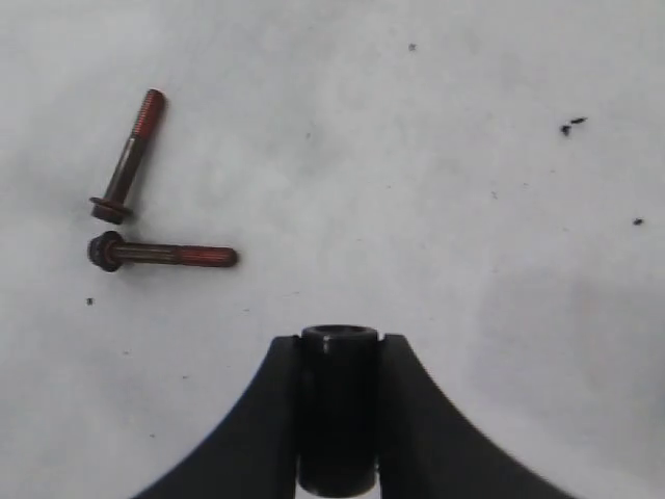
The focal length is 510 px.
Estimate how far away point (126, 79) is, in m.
0.283
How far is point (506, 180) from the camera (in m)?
0.213
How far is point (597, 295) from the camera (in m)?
0.195
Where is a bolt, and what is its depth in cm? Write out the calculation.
Location: (109, 208)
Endpoints: (106, 221), (145, 95)
Apparent size = √((145 - 106)² + (221 - 95)²) = 132 px
Physical size ≈ 6.9 cm
Depth = focal length × physical size / apparent size = 510 × 6.9 / 132 = 26.7 cm
